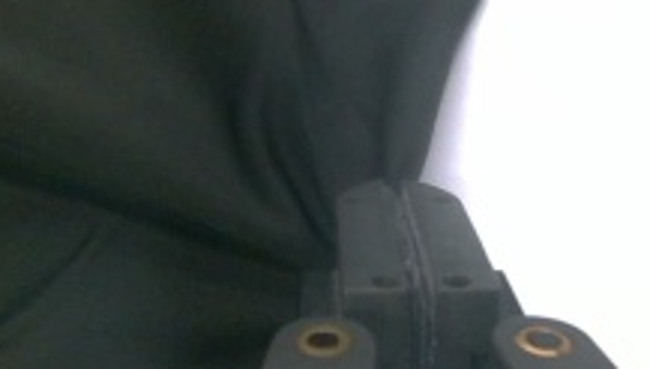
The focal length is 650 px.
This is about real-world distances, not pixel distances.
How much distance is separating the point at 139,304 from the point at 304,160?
0.150ft

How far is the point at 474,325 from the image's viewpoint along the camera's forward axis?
7.6 centimetres

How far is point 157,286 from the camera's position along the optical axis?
0.134 m

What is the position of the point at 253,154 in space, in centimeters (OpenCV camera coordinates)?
(-1.6, -0.7, 14.5)

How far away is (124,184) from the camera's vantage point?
0.466ft

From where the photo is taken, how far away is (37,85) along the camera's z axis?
152 mm

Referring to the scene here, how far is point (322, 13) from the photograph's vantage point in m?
0.164

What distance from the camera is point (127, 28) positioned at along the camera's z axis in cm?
16.3

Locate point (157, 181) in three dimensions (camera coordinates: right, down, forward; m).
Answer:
(-0.036, -0.001, 0.141)

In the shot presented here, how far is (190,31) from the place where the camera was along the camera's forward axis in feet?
0.534

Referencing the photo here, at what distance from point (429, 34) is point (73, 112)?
0.283 feet

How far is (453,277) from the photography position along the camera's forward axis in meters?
0.078

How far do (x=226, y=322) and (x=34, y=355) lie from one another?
0.036 metres

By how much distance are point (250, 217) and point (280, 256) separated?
1.0 centimetres

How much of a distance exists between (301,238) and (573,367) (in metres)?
0.079

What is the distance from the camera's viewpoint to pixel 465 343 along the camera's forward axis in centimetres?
7.7

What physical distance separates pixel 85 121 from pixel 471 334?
0.344 feet

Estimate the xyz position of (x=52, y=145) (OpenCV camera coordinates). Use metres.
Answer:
(-0.060, -0.009, 0.145)
